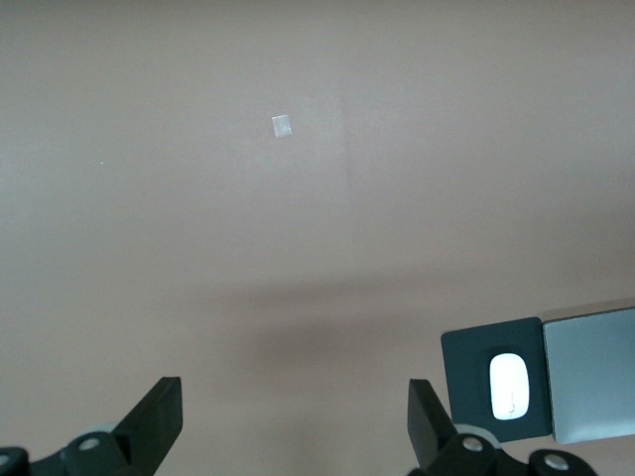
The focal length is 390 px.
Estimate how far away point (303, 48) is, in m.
0.560
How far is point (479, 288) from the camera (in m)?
0.605
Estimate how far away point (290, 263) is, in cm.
60.0
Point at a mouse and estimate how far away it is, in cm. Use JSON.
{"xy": [508, 367], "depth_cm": 60.9}
